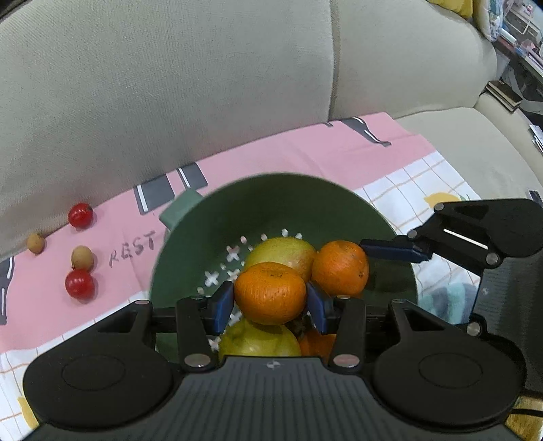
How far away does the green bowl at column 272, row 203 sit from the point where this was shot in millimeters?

210

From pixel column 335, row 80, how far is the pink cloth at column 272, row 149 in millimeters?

151

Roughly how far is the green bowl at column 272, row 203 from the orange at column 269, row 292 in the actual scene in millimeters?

99

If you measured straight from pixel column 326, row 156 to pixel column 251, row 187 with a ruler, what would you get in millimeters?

163

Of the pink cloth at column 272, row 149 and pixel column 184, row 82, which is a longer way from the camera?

pink cloth at column 272, row 149

